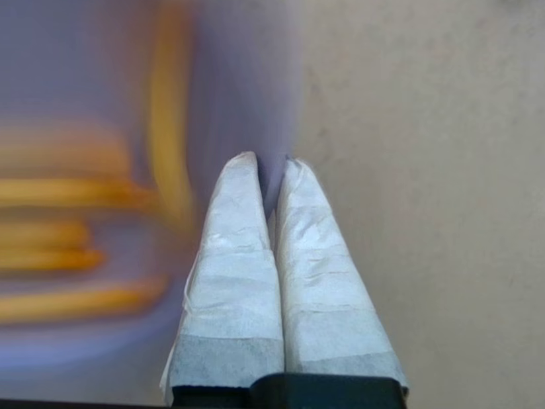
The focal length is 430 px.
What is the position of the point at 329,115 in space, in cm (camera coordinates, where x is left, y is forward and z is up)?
(-1.7, 13.1, 2.7)

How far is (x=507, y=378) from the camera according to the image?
0.727 ft

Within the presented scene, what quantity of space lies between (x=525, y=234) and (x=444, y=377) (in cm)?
8.8

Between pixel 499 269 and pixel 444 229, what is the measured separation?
34 mm

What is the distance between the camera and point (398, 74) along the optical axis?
12.7 centimetres

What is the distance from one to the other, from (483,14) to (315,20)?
46 millimetres

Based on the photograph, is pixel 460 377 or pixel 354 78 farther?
pixel 460 377

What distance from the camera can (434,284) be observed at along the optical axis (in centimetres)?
17.8

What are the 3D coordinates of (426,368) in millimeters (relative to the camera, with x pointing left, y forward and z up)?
(-71, 211, -77)

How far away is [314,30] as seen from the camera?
116 millimetres

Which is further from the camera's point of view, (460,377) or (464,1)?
(460,377)

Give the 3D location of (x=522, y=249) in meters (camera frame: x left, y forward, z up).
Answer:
(-0.094, 0.172, -0.017)

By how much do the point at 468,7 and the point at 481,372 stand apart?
6.77 inches

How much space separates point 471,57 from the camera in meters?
0.13

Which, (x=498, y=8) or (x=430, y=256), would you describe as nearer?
(x=498, y=8)

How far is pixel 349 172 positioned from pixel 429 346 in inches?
4.13

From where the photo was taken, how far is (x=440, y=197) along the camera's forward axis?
15.4 centimetres

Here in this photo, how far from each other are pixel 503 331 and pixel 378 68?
5.52 inches

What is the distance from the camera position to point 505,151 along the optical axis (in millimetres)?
146

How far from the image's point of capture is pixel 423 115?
5.32 inches

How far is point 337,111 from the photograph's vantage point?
13.1 cm
